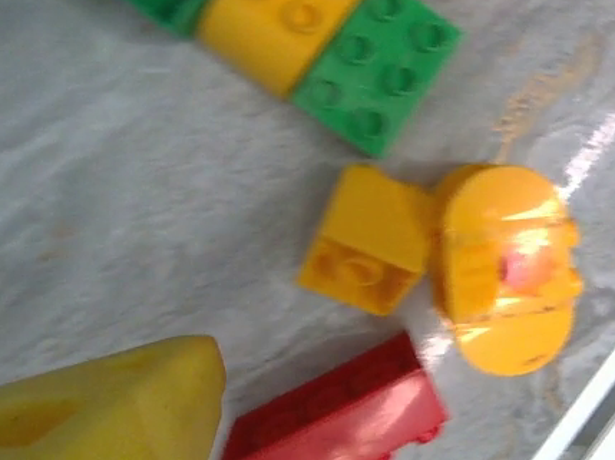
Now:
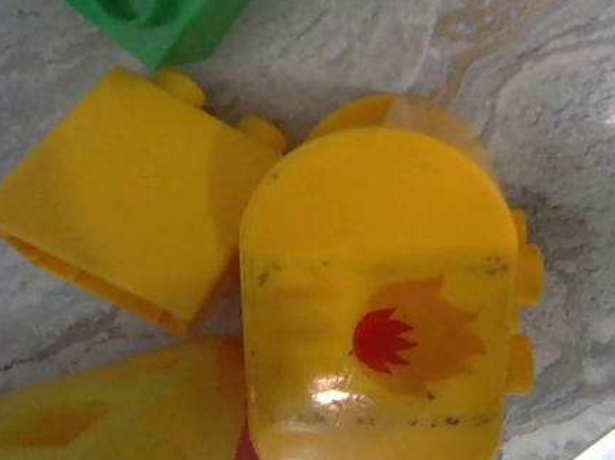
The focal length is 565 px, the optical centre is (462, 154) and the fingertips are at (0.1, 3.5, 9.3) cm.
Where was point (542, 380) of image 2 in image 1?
[576, 315]
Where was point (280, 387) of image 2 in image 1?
[469, 302]
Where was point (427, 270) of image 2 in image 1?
[531, 229]
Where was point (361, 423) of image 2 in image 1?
[508, 317]
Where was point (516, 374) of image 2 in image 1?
[574, 283]
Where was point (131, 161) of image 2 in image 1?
[374, 205]
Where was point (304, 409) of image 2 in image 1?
[481, 312]
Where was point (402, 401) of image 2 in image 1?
[526, 300]
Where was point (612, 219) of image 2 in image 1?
[592, 215]
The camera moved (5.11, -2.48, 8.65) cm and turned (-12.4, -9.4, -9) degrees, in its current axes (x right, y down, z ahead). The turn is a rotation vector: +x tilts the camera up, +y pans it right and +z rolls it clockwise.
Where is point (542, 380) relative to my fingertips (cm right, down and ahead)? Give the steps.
Same point in image 1: (576, 315)
Lens distortion: small
With the camera's turn undone = (576, 315) rotated by (12.4, 9.4, 9) degrees = (652, 216)
Parallax in y = 216 - 380 = -164 px
Pixels from centre = 216 - 154 = 62 px
Depth = (focal length * move down - pixels from centre * move ahead) / parallax = (565 * (-2.48) - 62 * 8.65) / (-164) = (-1401.2 - 536.3) / (-164) = -1937.5 / (-164) = 11.8 cm
Right of the camera = (x - centre x) * depth / focal length = (542 - 462) * 11.8 / 565 = 1.7 cm
Down from the camera = (y - centre y) * depth / focal length = (380 - 154) * 11.8 / 565 = 4.7 cm
Offset = (right, down, depth) - fingertips = (1.7, 4.7, 11.8) - (0.1, 3.5, 9.3) = (1.6, 1.2, 2.5) cm
Between the fingers? no
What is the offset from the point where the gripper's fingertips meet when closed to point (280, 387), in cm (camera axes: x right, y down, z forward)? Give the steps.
Same point in image 1: (469, 302)
Lens distortion: small
With the camera's turn undone = (469, 302) rotated by (12.4, 9.4, 9) degrees = (547, 184)
Parallax in x = 547 - 280 = 267 px
Pixels from centre = 547 - 462 = 85 px
Depth = (focal length * move right - pixels from centre * move ahead) / parallax = (565 * 5.11 - 85 * 8.65) / 267 = (2887.15 - 735.25) / 267 = 2151.9 / 267 = 8.1 cm
Right of the camera = (x - centre x) * depth / focal length = (280 - 462) * 8.1 / 565 = -2.6 cm
Down from the camera = (y - centre y) * depth / focal length = (387 - 154) * 8.1 / 565 = 3.3 cm
Offset = (right, down, depth) - fingertips = (-2.6, 3.3, 8.1) - (0.1, 3.5, 9.3) = (-2.7, -0.2, -1.2) cm
Between the fingers? maybe
